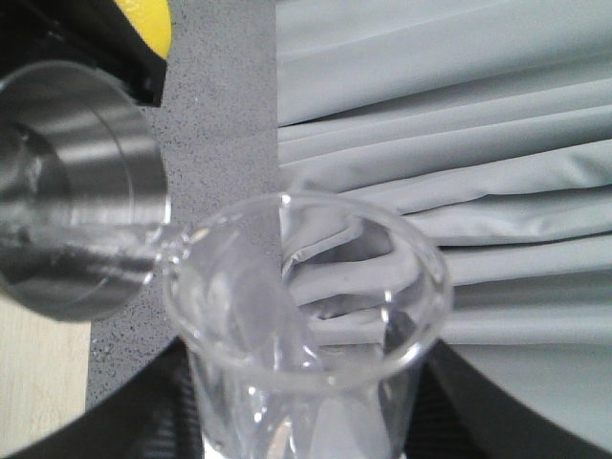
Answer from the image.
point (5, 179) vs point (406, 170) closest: point (5, 179)
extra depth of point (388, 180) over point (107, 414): 19.9 in
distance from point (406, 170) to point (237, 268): 19.3 in
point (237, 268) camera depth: 3.8 in
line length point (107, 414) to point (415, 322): 2.5 in
